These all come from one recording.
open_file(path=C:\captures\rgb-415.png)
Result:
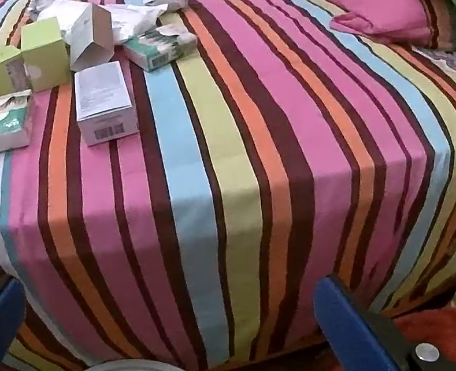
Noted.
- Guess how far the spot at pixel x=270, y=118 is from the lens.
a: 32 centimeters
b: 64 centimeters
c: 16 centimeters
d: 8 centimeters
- a
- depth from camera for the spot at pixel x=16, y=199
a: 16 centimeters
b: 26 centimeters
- b
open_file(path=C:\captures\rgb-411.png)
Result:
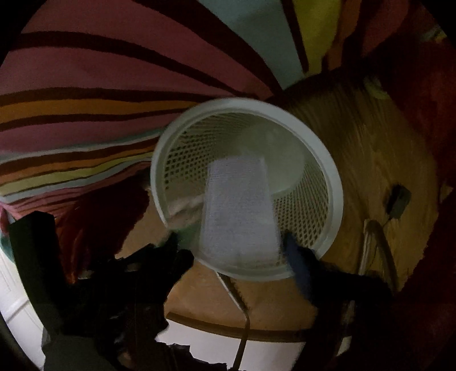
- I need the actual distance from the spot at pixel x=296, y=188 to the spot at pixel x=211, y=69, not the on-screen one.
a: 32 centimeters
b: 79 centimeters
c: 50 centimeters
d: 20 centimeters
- a
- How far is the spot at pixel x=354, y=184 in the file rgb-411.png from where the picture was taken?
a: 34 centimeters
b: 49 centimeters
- a
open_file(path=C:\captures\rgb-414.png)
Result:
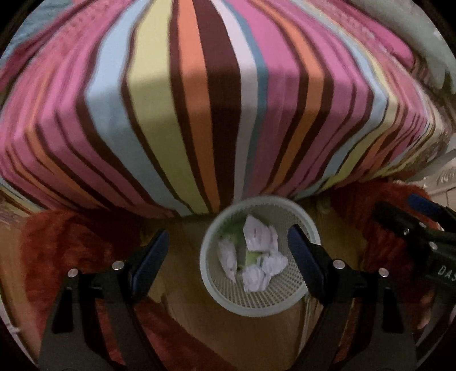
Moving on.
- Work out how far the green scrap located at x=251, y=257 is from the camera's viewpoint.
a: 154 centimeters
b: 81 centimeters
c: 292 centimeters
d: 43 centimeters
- d
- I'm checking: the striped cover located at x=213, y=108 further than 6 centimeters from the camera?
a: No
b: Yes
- b
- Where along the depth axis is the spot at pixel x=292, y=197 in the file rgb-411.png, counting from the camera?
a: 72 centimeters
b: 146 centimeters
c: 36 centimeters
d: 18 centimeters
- c
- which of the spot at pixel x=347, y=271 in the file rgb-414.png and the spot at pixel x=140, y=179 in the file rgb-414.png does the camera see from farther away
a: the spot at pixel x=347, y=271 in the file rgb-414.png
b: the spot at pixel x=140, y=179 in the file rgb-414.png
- b
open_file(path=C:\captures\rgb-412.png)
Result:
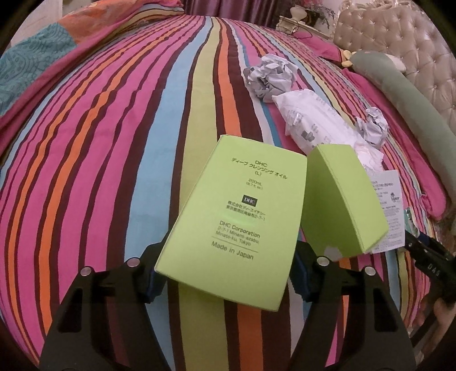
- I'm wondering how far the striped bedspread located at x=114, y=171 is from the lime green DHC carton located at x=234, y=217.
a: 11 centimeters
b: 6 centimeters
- a
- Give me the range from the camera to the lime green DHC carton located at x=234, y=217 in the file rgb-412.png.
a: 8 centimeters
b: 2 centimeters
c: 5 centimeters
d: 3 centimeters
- a
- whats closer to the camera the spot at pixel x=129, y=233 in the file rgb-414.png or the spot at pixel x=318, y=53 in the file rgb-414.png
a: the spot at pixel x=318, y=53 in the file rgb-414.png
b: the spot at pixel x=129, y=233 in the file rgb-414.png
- a
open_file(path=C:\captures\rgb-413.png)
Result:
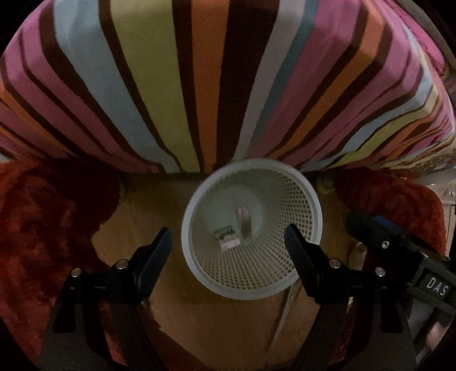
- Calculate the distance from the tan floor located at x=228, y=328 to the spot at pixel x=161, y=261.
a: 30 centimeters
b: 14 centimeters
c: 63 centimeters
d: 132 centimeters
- c
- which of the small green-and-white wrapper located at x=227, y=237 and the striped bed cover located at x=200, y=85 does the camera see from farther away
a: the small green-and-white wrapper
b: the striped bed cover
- a
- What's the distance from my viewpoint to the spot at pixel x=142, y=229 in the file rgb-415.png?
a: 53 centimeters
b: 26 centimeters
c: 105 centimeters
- b
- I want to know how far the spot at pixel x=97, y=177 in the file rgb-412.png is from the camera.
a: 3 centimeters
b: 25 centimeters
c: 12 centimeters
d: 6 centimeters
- c
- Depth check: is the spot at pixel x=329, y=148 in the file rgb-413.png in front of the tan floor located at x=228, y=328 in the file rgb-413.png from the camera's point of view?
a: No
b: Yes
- b
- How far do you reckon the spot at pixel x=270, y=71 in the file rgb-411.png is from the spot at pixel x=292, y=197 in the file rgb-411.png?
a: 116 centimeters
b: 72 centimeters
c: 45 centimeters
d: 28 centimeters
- d
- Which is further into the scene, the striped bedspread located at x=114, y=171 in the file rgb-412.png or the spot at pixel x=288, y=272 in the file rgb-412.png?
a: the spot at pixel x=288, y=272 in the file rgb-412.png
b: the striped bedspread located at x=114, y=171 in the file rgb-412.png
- b
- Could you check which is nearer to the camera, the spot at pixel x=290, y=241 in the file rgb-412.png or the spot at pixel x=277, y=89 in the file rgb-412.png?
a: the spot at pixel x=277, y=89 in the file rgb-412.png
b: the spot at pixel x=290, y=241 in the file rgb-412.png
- b
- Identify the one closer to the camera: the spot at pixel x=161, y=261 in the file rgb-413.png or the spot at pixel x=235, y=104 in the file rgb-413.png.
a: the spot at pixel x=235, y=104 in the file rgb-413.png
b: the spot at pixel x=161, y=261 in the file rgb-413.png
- b
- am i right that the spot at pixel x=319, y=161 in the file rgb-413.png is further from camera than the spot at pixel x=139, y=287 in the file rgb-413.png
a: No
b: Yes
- b
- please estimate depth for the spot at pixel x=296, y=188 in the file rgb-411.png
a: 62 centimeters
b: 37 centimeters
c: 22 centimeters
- b
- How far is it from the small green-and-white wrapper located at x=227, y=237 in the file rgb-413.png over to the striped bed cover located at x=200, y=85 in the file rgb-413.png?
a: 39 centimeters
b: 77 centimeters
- a
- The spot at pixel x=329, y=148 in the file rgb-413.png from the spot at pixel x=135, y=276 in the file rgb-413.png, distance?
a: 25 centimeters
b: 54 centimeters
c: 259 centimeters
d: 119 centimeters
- a
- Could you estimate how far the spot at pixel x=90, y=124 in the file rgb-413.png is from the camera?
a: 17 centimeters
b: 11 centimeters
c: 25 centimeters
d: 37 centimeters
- b
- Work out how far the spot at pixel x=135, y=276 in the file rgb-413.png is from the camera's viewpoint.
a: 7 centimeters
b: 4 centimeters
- a
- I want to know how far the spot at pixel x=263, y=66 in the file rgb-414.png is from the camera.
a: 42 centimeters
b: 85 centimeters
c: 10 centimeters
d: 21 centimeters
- c
